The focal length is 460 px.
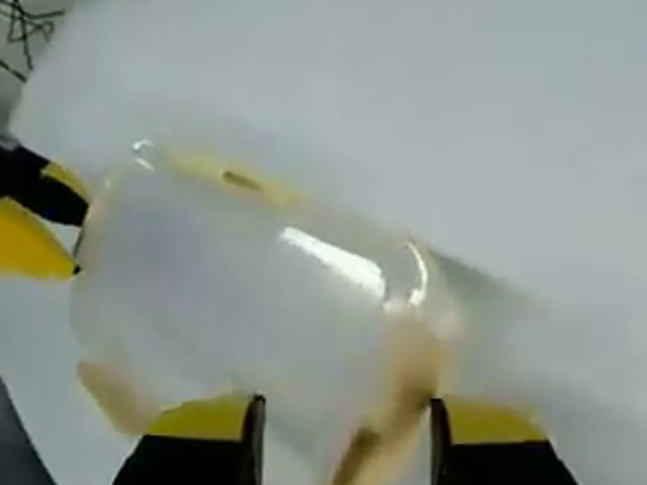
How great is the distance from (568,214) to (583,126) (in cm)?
4.0

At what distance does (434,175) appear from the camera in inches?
7.93

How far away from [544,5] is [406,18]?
0.08 meters

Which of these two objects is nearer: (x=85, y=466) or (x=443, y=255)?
(x=443, y=255)

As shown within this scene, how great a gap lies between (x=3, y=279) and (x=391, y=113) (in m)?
0.47

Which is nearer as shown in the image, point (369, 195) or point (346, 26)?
point (369, 195)

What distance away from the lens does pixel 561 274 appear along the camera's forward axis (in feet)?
0.54

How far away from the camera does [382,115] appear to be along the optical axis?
0.730 ft

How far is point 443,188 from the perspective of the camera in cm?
19.8

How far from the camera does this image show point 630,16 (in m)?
0.16

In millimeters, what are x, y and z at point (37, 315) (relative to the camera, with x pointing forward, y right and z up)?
(369, -269, -75)

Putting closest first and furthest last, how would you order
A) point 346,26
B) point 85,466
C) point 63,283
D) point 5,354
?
point 346,26 → point 85,466 → point 63,283 → point 5,354

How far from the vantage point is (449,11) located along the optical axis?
21.5cm

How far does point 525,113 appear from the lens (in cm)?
18.4

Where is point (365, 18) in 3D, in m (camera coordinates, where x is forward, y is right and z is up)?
(0.243, 0.024, 0.130)

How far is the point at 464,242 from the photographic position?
18.8 cm

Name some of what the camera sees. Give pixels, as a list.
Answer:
- container (244, 289)

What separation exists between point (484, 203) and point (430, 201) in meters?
0.03
